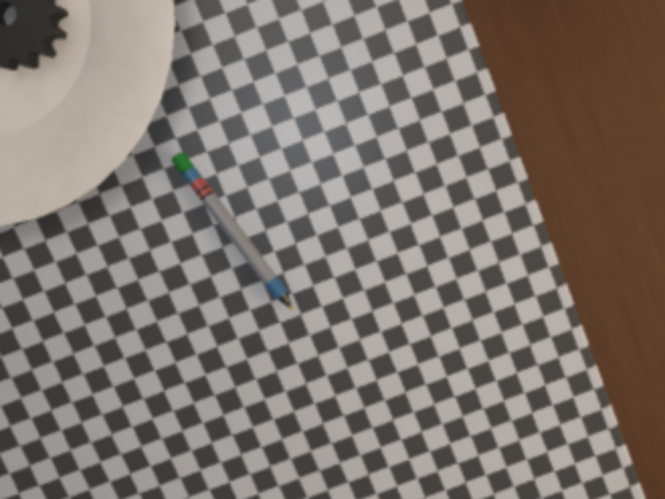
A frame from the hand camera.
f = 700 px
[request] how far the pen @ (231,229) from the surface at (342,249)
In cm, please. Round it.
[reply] Around 6 cm, point to point.
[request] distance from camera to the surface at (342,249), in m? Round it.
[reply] Maybe 0.40 m.
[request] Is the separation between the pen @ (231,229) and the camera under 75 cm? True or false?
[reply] true
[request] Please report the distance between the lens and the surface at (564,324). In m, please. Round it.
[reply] About 0.38 m from the camera.
